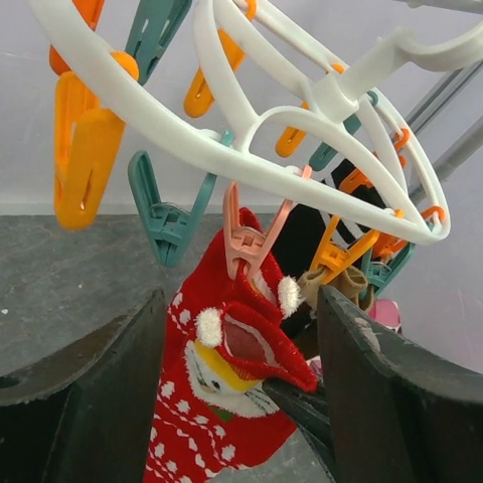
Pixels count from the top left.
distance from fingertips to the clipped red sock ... 5.6 in.
